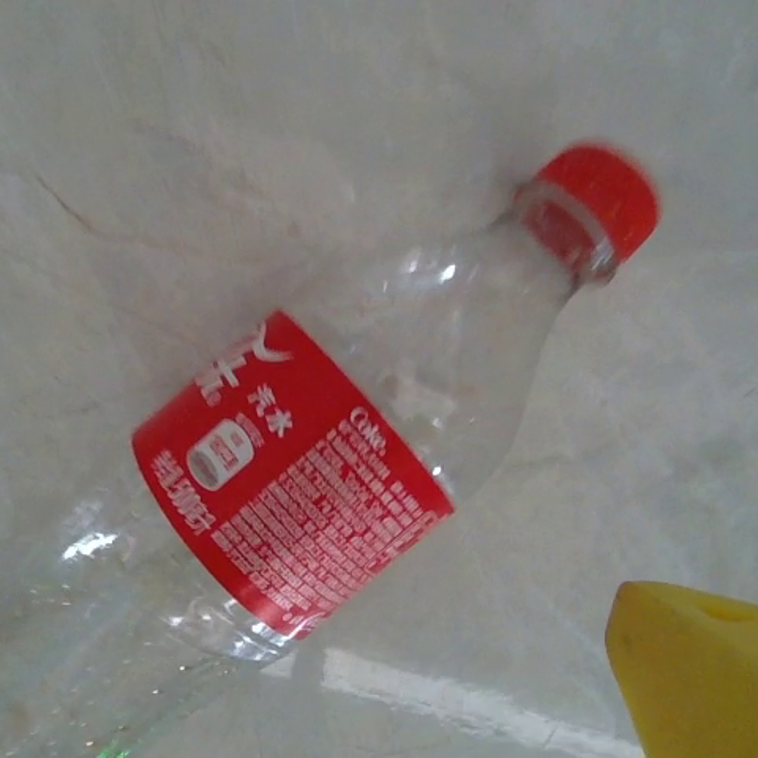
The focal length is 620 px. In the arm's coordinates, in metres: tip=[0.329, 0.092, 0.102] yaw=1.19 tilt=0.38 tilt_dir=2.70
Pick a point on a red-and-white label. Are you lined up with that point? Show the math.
Red-and-white label: at (275, 469)
Going straight down, the gripper lands at: (293, 552)
Gap right in the image ≈ -0.003 m
Gap up in the image ≈ 0.016 m
Image right, in the arm's axes = (cos(yaw), sin(yaw)) = (cos(1.19), sin(1.19)) = (0.372, 0.928)
Image up, in the arm's axes = (-sin(yaw), cos(yaw)) = (-0.928, 0.372)
Move = gap right × image right + gap up × image up = -0.003 × (0.372, 0.928) + 0.016 × (-0.928, 0.372) = (-0.016, 0.003) m
New position = tip + move = (0.329, 0.092) + (-0.016, 0.003) = (0.313, 0.095) m
Distance to move = √((-0.016)² + 0.003²) = 0.016 m
Lined up (within 0.02 m)? 0.016 < 0.02, so yes
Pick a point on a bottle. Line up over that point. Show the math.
Bottle: at (335, 435)
Going straight down, the gripper lands at: (293, 552)
Gap right in the image ≈ 0.008 m
Gap up in the image ≈ 0.023 m
Image right, in the arm's axes = (cos(yaw), sin(yaw)) = (cos(1.19), sin(1.19)) = (0.372, 0.928)
Image up, in the arm's axes = (-sin(yaw), cos(yaw)) = (-0.928, 0.372)
Move = gap right × image right + gap up × image up = 0.008 × (0.372, 0.928) + 0.023 × (-0.928, 0.372) = (-0.018, 0.016) m
New position = tip + move = (0.329, 0.092) + (-0.018, 0.016) = (0.311, 0.108) m
Distance to move = √((-0.018)² + 0.016²) = 0.024 m
Lined up before the move (within 0.02 m)? 0.024 ≥ 0.02, so no
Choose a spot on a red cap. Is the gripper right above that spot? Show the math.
Red cap: at (602, 177)
Going straight down, the gripper lands at: (293, 552)
Gap right in the image ≈ 0.071 m
Gap up in the image ≈ 0.077 m
Image right, in the arm's axes = (cos(yaw), sin(yaw)) = (cos(1.19), sin(1.19)) = (0.372, 0.928)
Image up, in the arm's axes = (-sin(yaw), cos(yaw)) = (-0.928, 0.372)
Move = gap right × image right + gap up × image up = 0.071 × (0.372, 0.928) + 0.077 × (-0.928, 0.372) = (-0.045, 0.095) m
New position = tip + move = (0.329, 0.092) + (-0.045, 0.095) = (0.284, 0.187) m
Distance to move = √((-0.045)² + 0.095²) = 0.105 m
Lined up (within 0.02 m)? 0.105 ≥ 0.02, so no
